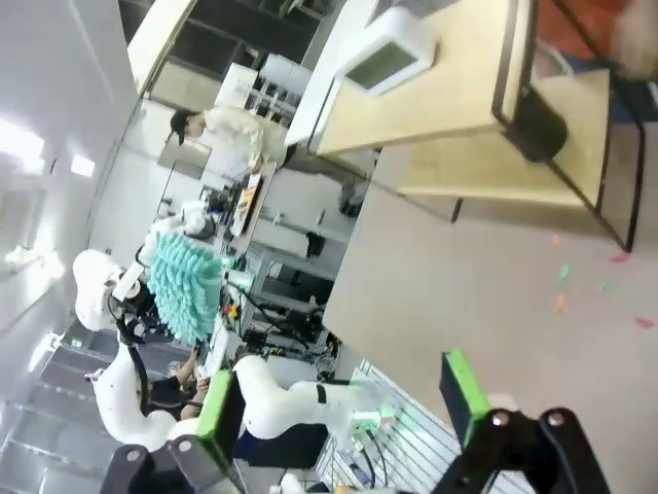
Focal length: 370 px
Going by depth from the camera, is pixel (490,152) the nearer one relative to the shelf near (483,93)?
no
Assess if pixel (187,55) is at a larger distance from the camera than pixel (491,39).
yes
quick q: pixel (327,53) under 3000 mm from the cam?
yes
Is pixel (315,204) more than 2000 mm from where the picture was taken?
yes
